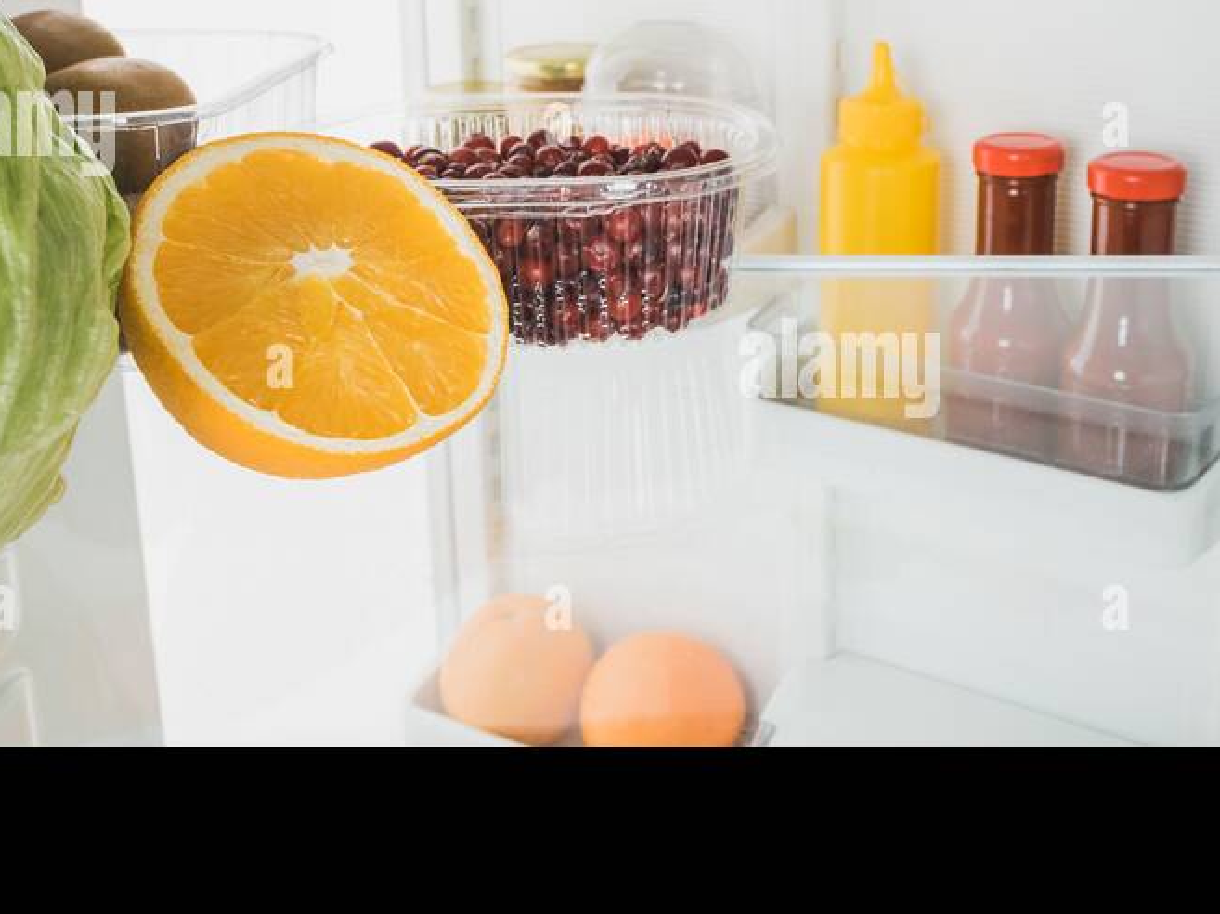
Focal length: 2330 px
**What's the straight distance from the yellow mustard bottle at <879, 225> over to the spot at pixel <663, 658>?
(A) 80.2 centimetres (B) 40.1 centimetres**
B

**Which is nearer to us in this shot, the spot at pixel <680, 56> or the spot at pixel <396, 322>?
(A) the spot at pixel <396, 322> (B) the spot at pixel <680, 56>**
A

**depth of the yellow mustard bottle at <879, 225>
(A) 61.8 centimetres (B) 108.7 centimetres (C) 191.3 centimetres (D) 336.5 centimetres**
B

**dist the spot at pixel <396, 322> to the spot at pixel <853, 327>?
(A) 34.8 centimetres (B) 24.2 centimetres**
B

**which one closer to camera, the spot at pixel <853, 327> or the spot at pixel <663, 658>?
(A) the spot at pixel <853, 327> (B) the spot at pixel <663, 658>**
B

